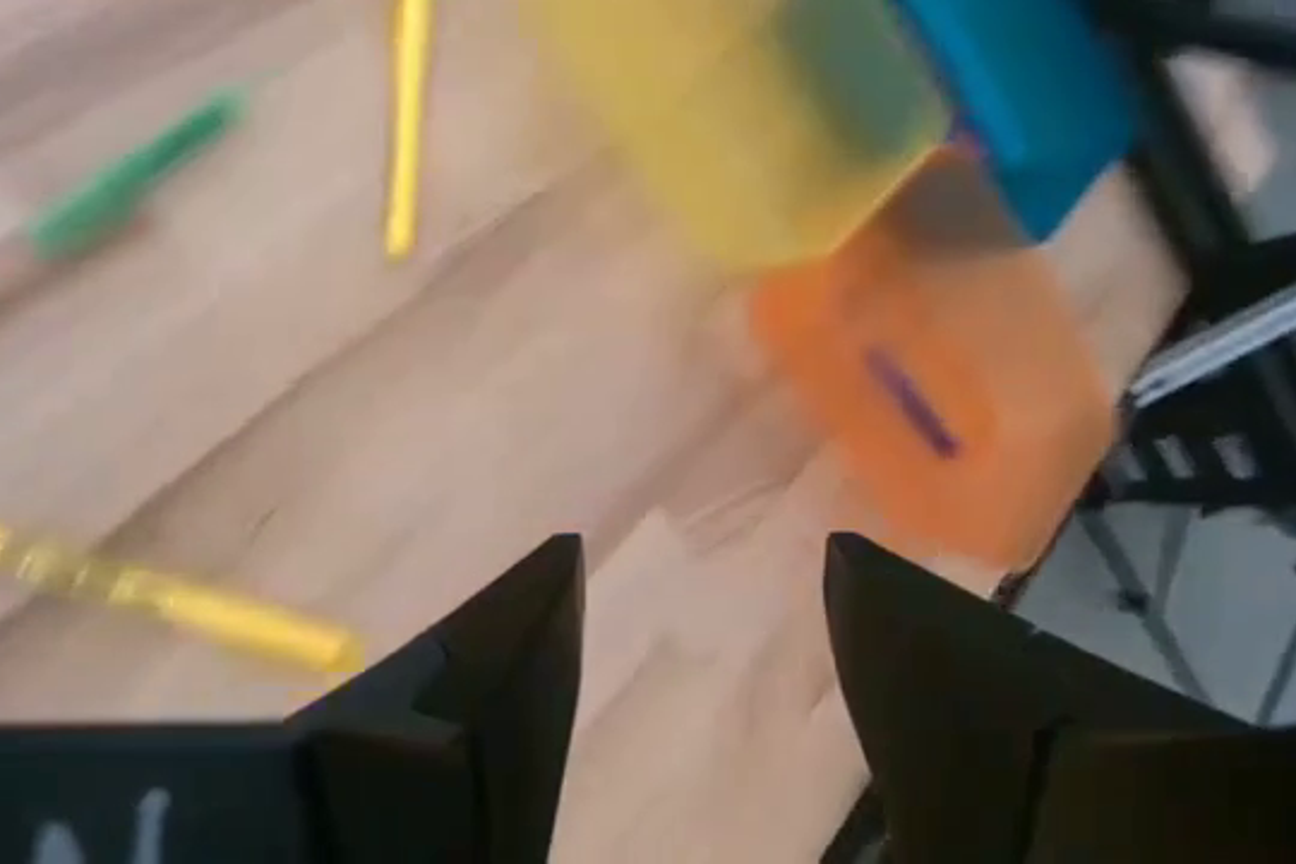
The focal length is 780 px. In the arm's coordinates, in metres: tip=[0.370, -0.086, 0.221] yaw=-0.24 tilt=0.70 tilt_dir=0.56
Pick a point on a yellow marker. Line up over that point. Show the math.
Yellow marker: pixel (262, 627)
Going straight down, the gripper lands at: (375, 553)
Gap right in the image ≈ -0.039 m
Gap up in the image ≈ -0.026 m
Image right, in the arm's axes = (cos(yaw), sin(yaw)) = (cos(-0.24), sin(-0.24)) = (0.971, -0.238)
Image up, in the arm's axes = (-sin(yaw), cos(yaw)) = (0.238, 0.971)
Move = gap right × image right + gap up × image up = -0.039 × (0.971, -0.238) + (-0.026) × (0.238, 0.971) = (-0.044, -0.016) m
New position = tip + move = (0.370, -0.086) + (-0.044, -0.016) = (0.326, -0.102) m
Distance to move = √((-0.044)² + (-0.016)²) = 0.047 m
Lined up before moving (within 0.02 m)? 0.047 ≥ 0.02, so no
